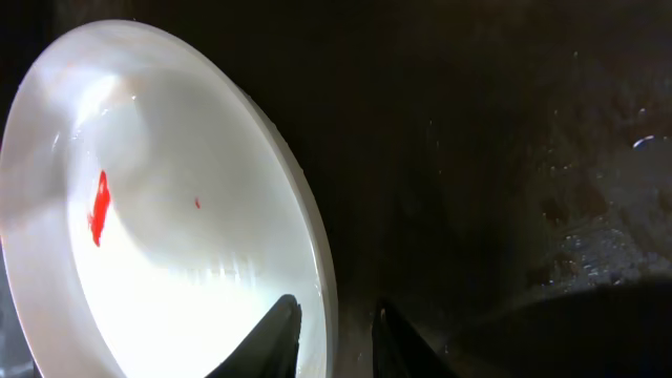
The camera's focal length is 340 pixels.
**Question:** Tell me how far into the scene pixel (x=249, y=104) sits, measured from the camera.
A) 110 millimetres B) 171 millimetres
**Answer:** A)

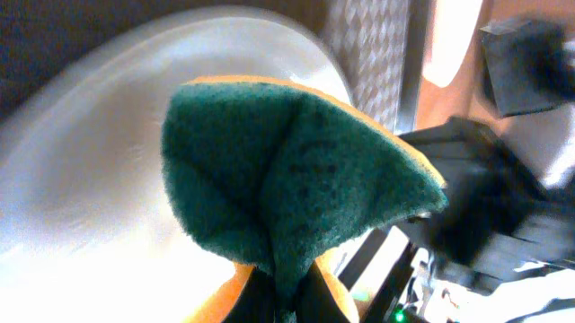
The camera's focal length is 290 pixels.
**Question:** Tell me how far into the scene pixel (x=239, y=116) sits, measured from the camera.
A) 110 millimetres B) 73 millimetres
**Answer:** B)

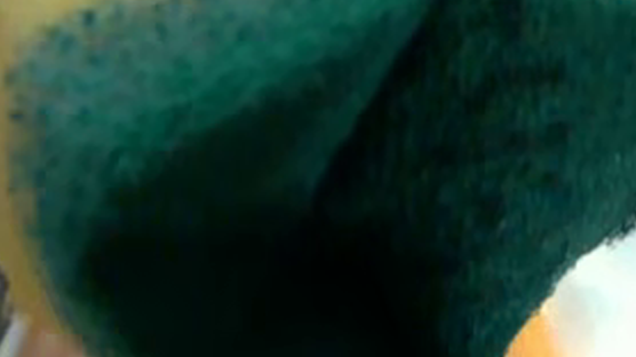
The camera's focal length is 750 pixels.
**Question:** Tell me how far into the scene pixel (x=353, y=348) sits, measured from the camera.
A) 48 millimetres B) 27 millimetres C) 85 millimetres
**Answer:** C)

